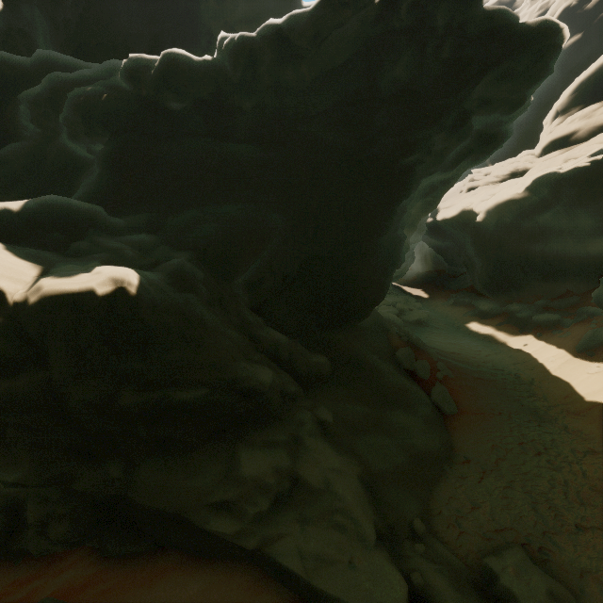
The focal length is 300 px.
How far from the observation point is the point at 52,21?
3253cm

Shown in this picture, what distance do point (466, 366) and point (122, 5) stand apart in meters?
47.4

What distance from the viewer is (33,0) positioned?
113 ft

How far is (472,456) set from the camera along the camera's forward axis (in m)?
10.5

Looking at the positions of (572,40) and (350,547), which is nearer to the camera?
(350,547)

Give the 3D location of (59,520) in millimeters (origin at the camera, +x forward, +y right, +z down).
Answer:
(6543, -5245, 4754)

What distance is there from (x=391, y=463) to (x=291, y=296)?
23.0 ft

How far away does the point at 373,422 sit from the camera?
10.8 metres

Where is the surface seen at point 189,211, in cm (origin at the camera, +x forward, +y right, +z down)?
(1162, -430, -347)

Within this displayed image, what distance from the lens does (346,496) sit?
7328mm

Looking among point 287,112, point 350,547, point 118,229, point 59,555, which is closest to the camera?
point 350,547

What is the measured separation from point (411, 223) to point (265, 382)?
46.3 feet

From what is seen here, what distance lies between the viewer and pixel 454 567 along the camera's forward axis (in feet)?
23.7

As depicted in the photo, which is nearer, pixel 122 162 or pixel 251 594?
pixel 251 594

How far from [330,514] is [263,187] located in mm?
12037

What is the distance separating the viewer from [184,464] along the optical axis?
761 cm

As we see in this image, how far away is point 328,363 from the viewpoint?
11.7 metres

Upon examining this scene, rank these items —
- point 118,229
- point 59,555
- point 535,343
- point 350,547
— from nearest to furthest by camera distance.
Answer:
1. point 350,547
2. point 59,555
3. point 118,229
4. point 535,343

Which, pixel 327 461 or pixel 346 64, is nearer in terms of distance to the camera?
pixel 327 461

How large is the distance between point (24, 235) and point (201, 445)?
8213 mm

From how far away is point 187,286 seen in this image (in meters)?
9.16

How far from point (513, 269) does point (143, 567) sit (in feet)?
97.4

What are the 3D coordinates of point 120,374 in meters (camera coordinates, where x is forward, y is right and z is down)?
(6.52, -3.92, 1.58)
